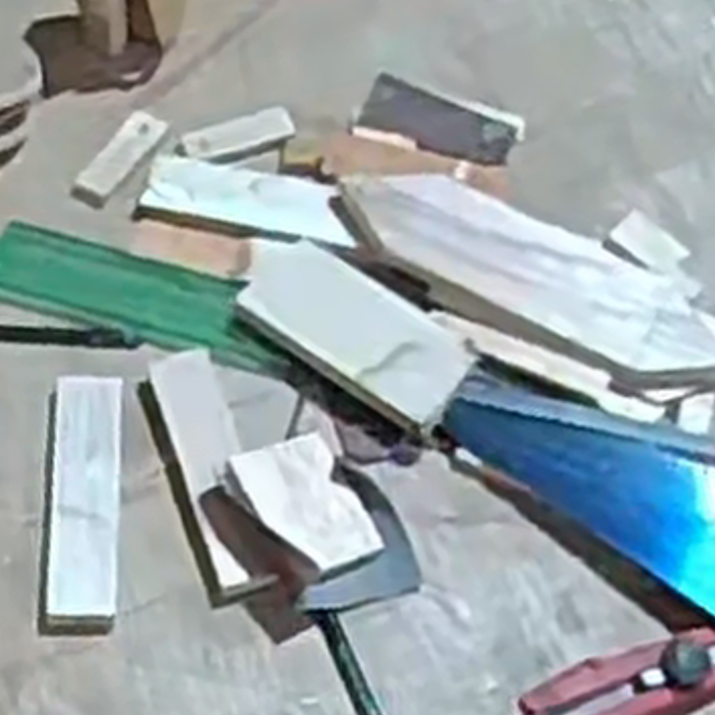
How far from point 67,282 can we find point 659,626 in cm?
35.5

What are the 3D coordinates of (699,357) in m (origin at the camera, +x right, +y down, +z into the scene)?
(0.177, -0.001, 0.855)

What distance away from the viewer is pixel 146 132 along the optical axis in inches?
36.32

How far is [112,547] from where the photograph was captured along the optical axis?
78.5cm

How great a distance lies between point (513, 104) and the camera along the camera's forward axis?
98.5 cm

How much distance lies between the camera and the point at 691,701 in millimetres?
761

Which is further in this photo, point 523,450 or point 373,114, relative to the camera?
point 373,114

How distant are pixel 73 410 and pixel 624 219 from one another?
1.081ft

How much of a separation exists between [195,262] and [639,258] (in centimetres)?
24.4

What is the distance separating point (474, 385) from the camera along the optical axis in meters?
0.85

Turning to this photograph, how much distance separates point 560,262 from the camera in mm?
883

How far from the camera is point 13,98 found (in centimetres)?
88.3

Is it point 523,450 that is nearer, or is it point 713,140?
point 523,450

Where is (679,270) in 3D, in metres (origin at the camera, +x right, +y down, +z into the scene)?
(0.176, -0.048, 0.903)

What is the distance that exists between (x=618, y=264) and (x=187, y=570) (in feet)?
0.95

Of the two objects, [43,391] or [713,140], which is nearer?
[43,391]

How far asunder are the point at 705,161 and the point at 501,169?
0.411 feet

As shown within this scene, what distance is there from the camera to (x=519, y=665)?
774 mm

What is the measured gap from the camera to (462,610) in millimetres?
790

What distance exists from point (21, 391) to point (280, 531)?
157 millimetres

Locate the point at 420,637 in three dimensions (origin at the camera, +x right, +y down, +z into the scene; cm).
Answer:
(2.9, 13.3, 77.9)
